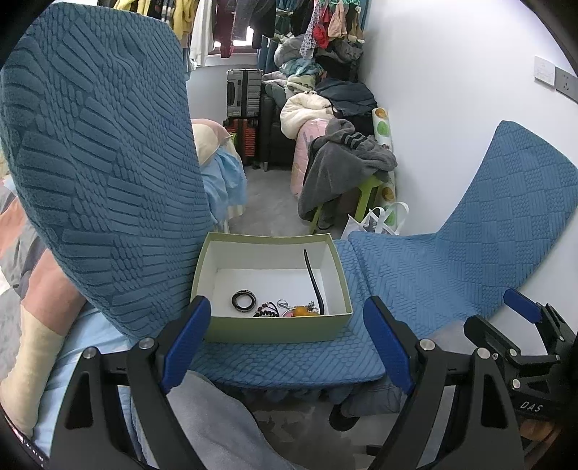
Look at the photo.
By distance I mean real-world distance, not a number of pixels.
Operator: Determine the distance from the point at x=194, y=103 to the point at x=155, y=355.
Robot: 243.1 centimeters
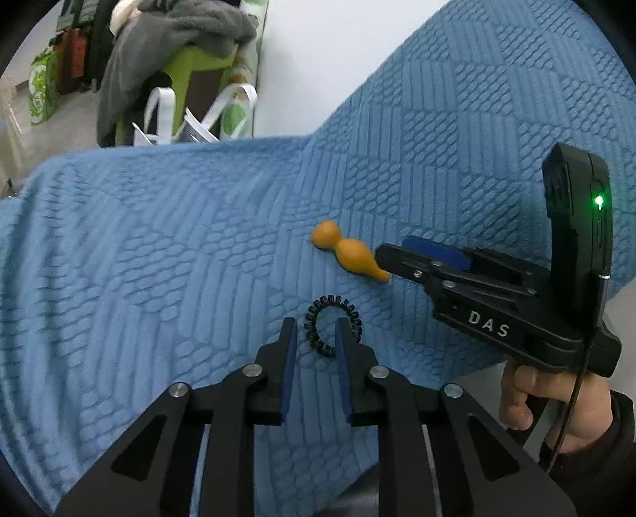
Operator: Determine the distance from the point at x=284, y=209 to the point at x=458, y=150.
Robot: 18.3 centimeters
